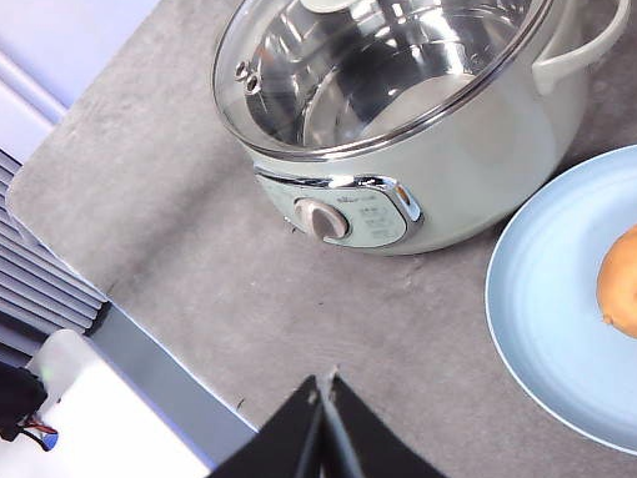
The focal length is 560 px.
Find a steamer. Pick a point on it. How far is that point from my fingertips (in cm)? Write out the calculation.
Where the fingertips would meet: pixel (323, 390), depth ≈ 13.4 cm
Steamer: pixel (500, 122), depth ≈ 32.4 cm
Ahead = object depth - fingertip depth = 32.4 - 13.4 = 19.0 cm
Right of the fingertips ≈ 10.1 cm
Down from the fingertips ≈ -11.7 cm
Straight-line distance = sqrt(ahead^2 + right^2 + down^2) = sqrt(19.0^2 + 10.1^2 + (-11.7)^2) = 24.5 cm
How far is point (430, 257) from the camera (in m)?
0.425
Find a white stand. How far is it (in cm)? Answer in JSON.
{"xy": [103, 433], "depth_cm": 48.9}
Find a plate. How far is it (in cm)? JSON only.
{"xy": [551, 320], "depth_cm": 35.8}
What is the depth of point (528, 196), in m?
0.380
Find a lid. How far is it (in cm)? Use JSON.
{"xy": [376, 59], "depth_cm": 47.0}
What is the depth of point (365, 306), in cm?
43.0
